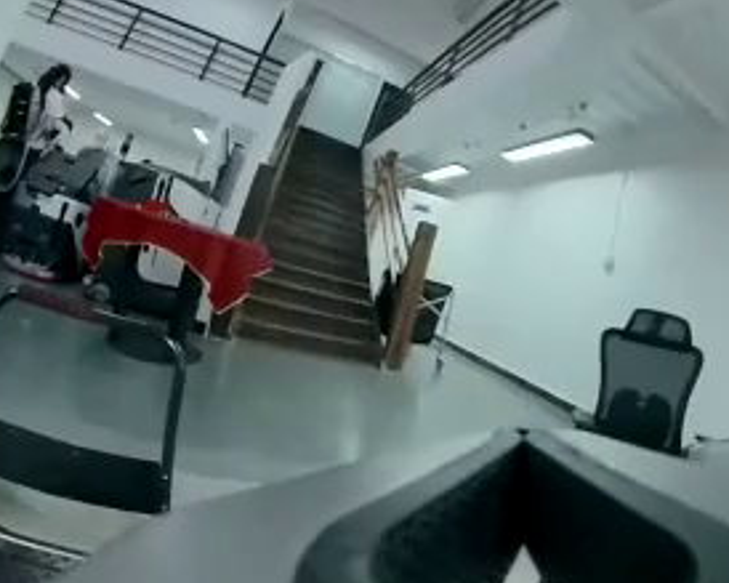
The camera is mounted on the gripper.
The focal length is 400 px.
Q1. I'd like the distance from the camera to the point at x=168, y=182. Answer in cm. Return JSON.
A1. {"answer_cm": 306.4}

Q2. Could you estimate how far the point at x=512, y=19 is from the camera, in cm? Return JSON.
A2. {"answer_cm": 303.4}

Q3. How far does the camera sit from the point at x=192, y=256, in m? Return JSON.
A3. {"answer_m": 2.071}

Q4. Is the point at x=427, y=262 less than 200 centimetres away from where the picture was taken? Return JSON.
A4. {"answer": false}

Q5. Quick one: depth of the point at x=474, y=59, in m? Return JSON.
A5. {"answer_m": 3.710}

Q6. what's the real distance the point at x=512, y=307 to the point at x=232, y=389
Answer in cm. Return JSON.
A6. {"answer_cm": 281.5}

